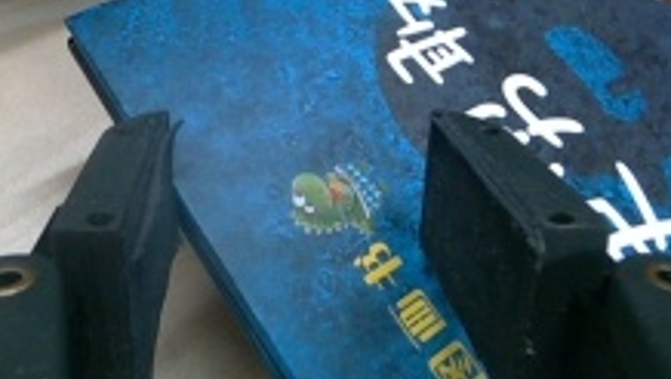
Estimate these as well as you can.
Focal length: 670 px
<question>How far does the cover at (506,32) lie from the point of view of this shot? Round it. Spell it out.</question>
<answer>six inches</answer>
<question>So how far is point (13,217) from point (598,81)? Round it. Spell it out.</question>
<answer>five inches</answer>
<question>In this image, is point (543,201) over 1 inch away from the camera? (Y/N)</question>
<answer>Y</answer>
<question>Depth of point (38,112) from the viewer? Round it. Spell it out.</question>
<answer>six inches</answer>
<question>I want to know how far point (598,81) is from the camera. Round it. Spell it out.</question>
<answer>six inches</answer>
